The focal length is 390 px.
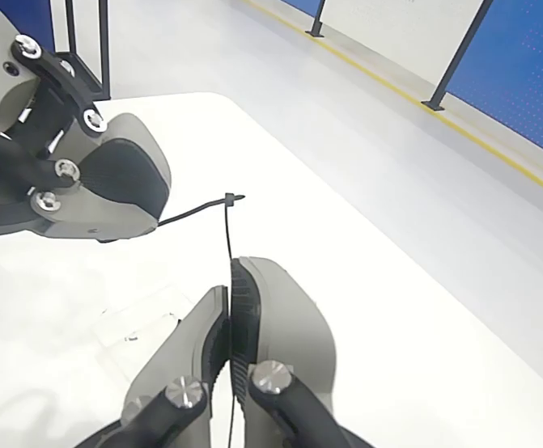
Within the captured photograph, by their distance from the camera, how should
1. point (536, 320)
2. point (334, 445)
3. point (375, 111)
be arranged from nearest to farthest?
point (334, 445) → point (536, 320) → point (375, 111)

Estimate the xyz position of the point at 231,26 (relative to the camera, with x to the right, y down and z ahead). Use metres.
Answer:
(-0.339, -1.802, 3.795)

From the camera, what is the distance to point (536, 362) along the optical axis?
4.778 feet

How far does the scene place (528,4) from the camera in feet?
8.65

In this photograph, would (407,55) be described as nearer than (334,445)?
No

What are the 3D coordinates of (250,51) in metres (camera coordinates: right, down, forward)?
(-0.143, -1.399, 3.385)

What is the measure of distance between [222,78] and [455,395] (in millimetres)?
2728

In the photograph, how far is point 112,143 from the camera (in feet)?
0.51

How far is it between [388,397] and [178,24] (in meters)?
3.77

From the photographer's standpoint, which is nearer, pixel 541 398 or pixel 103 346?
pixel 103 346

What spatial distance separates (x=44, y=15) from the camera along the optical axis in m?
1.63

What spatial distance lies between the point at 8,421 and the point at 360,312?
37.6 centimetres

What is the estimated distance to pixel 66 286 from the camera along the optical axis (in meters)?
0.38

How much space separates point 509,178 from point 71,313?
2.82 m

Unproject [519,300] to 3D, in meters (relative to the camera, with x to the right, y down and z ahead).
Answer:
(1.049, 0.324, 1.713)

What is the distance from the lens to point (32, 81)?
14.4 cm

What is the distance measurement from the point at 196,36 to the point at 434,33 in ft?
5.92

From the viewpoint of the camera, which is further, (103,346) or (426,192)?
(426,192)

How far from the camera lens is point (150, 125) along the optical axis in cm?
67.6

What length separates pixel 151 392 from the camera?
82 millimetres

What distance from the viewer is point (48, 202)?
13.7 centimetres

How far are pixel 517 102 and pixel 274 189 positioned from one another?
9.021ft

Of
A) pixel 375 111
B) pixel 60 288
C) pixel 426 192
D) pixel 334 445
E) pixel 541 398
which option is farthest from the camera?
pixel 375 111
